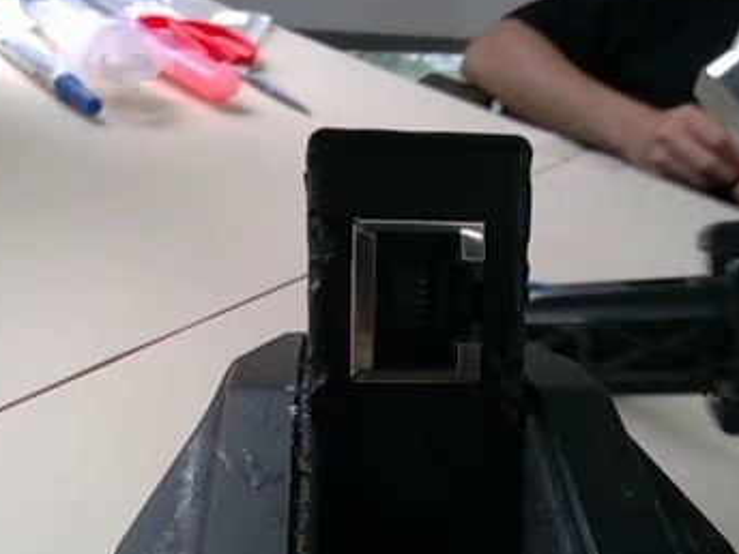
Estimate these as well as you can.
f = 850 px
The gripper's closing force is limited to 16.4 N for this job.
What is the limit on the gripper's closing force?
16.4 N
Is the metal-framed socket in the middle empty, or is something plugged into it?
The socket is empty, with nothing plugged into it.
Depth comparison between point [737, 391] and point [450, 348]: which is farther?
Point [737, 391].
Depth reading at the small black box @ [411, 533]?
7.7 centimeters.
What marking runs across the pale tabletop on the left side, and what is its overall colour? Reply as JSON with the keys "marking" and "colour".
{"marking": "thin straight line", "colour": "reddish brown"}
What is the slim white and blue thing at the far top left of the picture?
It looks like a marker or pen with a blue end.
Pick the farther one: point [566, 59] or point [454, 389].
Point [566, 59].
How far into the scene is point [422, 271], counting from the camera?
8.0 centimeters.
